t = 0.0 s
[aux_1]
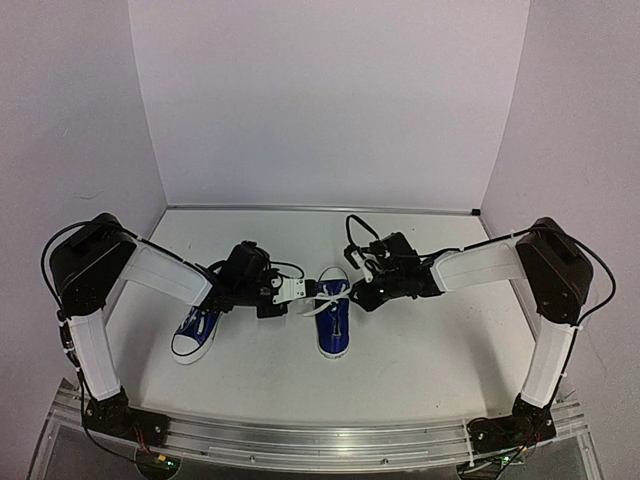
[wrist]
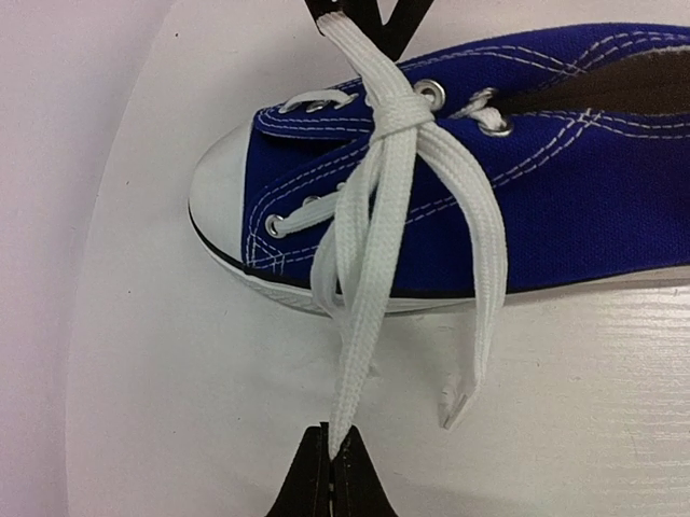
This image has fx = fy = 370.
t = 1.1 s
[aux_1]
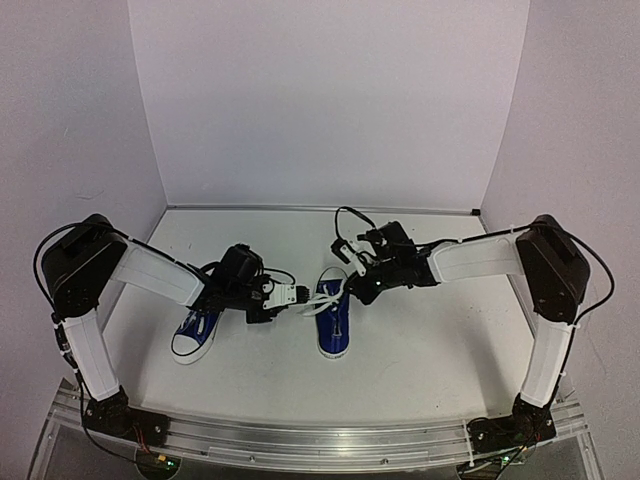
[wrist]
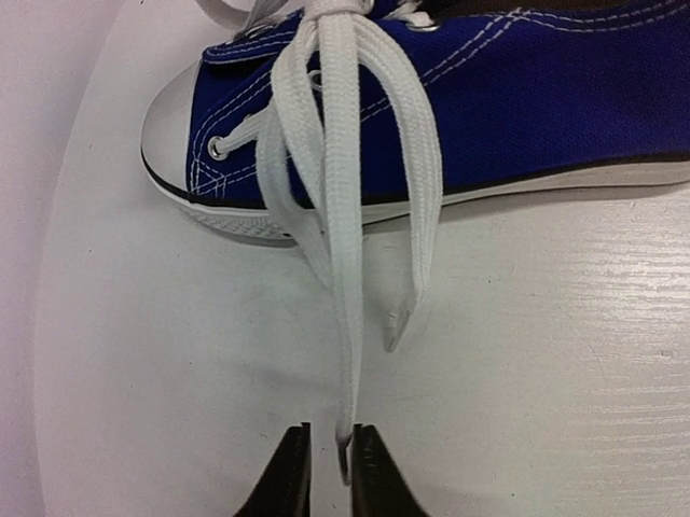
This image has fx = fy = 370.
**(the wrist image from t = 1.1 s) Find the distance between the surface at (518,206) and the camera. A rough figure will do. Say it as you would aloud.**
four inches

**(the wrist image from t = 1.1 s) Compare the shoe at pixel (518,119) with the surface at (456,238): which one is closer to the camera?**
the shoe at pixel (518,119)

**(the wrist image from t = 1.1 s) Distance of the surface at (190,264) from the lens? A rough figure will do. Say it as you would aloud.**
seven inches

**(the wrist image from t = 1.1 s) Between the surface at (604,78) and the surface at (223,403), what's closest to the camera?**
the surface at (604,78)

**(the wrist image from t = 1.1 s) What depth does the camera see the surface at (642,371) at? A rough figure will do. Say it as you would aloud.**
three inches

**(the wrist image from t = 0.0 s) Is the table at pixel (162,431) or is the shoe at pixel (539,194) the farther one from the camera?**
the table

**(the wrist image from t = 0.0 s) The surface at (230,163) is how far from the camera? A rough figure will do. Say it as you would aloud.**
six inches

